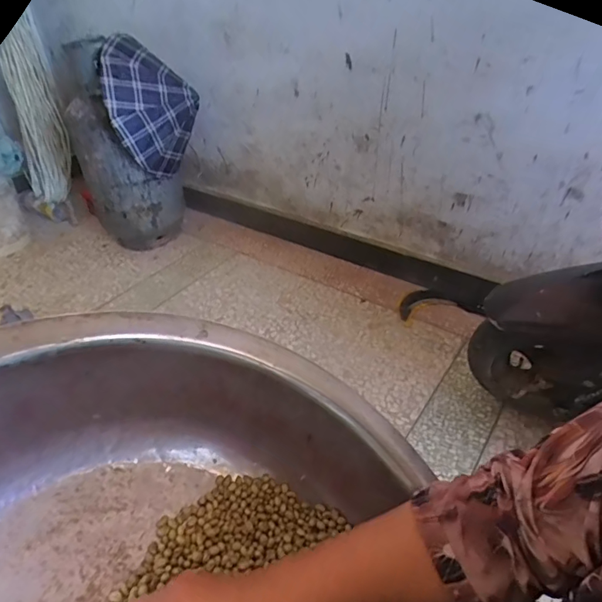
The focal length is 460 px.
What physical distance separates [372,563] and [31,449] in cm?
31.0

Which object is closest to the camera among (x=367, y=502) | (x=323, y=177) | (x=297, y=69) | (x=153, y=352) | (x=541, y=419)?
(x=153, y=352)

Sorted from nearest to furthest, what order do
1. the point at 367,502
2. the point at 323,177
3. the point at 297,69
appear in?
the point at 367,502, the point at 297,69, the point at 323,177

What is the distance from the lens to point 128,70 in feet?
4.081

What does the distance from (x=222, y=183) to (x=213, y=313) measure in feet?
1.812

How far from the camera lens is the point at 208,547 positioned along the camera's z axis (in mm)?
446

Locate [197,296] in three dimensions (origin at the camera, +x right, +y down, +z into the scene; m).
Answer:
(-0.322, -0.014, 1.424)

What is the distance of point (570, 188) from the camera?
104.9 cm

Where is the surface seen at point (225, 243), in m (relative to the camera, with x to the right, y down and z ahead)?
(-0.271, -0.206, 1.631)

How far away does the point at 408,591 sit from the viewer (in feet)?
1.165

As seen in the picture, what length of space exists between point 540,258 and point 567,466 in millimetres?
1005

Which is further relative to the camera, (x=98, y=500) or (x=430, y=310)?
(x=430, y=310)

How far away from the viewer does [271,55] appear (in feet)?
4.226

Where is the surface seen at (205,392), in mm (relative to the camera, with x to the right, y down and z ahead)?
(-97, 93, 468)

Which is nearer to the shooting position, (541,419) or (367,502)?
(367,502)

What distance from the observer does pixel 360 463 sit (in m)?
0.470

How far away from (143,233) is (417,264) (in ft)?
3.022

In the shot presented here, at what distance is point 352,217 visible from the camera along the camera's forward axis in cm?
140.2

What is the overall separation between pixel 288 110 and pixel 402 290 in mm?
629

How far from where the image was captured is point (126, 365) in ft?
1.393

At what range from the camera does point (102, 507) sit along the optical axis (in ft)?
1.432

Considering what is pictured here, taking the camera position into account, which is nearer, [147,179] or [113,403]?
[113,403]

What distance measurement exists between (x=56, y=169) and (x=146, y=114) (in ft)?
2.010
